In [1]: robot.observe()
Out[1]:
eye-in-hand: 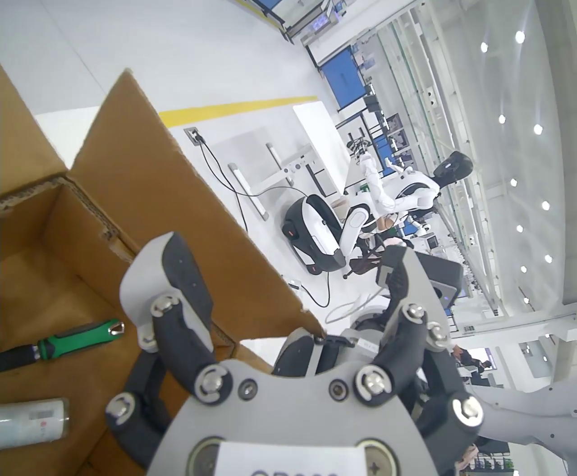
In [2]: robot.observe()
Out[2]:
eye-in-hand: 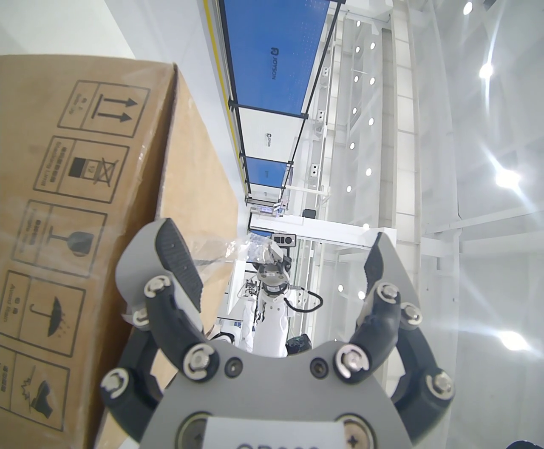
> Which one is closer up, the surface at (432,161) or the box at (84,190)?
Between the surface at (432,161) and the box at (84,190), the one more in the foreground is the box at (84,190).
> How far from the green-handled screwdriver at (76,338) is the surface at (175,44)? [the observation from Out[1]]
The direct distance between the surface at (175,44) and the green-handled screwdriver at (76,338) works out to 218 centimeters.
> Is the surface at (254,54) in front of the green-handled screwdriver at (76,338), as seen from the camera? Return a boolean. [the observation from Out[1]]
false
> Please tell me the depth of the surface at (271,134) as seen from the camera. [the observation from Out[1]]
The surface at (271,134) is at a depth of 233 centimeters.
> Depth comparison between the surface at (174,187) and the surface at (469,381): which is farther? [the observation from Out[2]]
For the surface at (174,187) versus the surface at (469,381), the deeper object is the surface at (469,381).
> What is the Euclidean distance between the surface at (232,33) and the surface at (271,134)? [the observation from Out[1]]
A string stretched from the surface at (232,33) to the surface at (271,134) would measure 135 centimeters.
